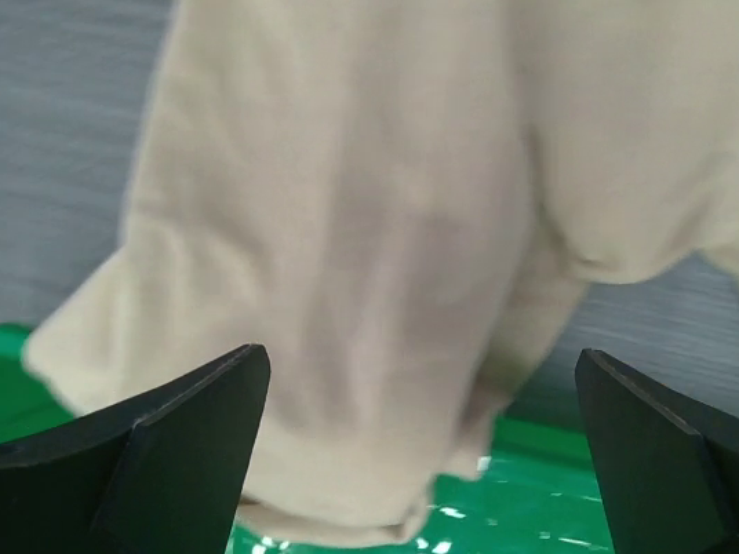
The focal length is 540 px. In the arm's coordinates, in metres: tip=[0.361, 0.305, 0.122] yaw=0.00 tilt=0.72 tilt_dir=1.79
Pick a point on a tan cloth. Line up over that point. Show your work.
Tan cloth: at (326, 119)
Going straight down, the gripper lands at: (463, 295)
Offset right in the picture ≈ -0.050 m
Offset up in the picture ≈ 0.074 m
Picture right, in the arm's axes = (cos(yaw), sin(yaw)) = (cos(0.00), sin(0.00)) = (1.000, 0.000)
Picture up, in the arm's axes = (-sin(yaw), cos(yaw)) = (0.000, 1.000)
Move = offset right × picture right + offset up × picture up = -0.050 × (1.000, 0.000) + 0.074 × (0.000, 1.000) = (-0.050, 0.074) m
Goal = tip + move = (0.361, 0.305) + (-0.050, 0.074) = (0.311, 0.379) m
Distance to move = √((-0.050)² + 0.074²) = 0.089 m
Lined up to begin with (within 0.02 m)? 0.089 ≥ 0.02, so no
